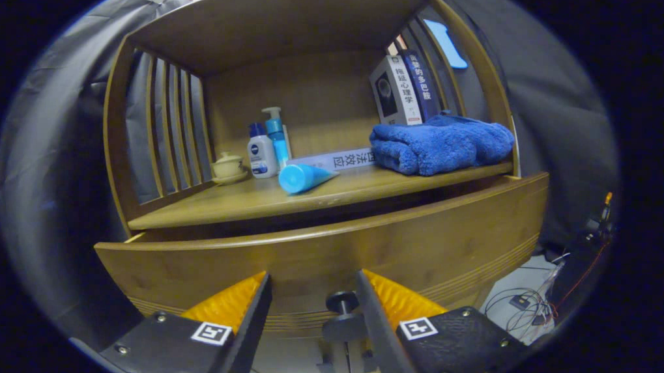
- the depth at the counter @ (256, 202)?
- Around 21.7 centimetres.
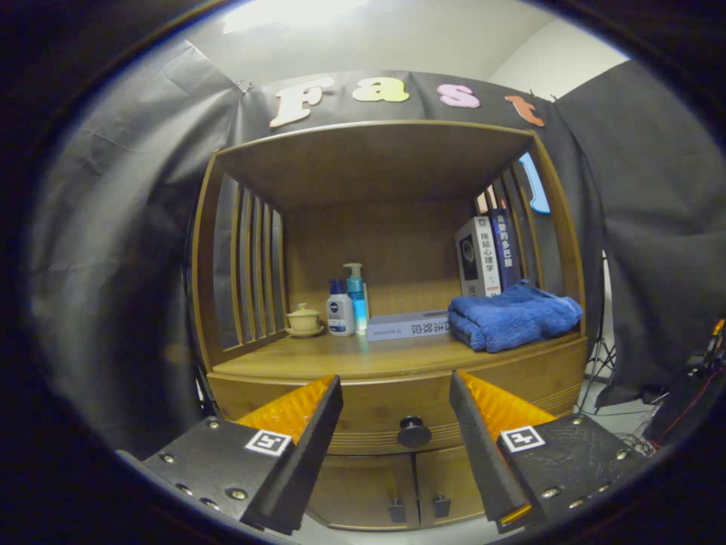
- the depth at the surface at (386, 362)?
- Around 29.7 centimetres.
